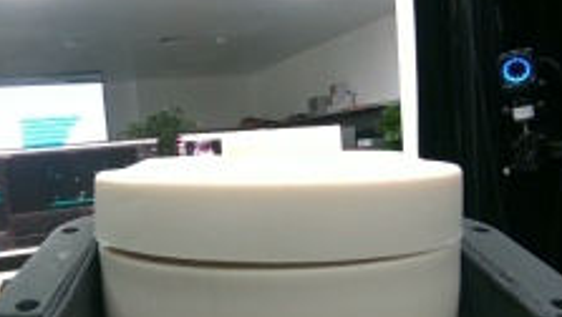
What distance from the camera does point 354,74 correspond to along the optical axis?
5.131m

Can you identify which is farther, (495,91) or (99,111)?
(99,111)

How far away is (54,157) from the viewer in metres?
1.547

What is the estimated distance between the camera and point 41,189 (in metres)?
1.525

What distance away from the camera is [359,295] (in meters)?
0.064

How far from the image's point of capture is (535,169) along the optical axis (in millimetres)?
1125

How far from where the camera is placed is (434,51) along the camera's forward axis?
1184 millimetres

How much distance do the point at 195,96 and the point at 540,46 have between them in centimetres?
517.9

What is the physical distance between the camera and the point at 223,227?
0.205ft

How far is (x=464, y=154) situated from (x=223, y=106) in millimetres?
5130

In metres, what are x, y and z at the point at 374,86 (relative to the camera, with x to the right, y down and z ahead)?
(0.794, -0.614, 4.940)

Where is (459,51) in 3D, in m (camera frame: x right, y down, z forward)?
(0.354, -0.212, 1.161)

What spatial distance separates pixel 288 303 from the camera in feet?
0.205

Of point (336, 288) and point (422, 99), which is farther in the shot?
point (422, 99)

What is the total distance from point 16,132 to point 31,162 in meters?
2.235

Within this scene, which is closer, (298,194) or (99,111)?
(298,194)

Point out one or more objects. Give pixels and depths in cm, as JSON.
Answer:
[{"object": "cream-lidded jar", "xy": [278, 288], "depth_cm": 6.2}]

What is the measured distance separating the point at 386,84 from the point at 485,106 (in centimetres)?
375.8
